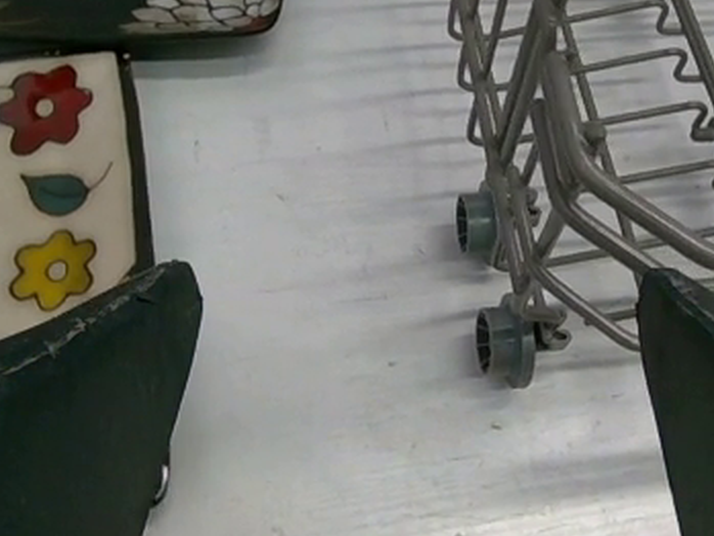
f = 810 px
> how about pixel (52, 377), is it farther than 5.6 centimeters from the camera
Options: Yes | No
Yes
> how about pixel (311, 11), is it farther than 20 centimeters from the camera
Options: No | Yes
Yes
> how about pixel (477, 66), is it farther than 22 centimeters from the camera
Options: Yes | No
Yes
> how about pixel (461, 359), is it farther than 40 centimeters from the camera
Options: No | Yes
No
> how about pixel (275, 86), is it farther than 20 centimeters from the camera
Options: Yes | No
Yes
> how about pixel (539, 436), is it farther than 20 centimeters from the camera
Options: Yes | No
Yes
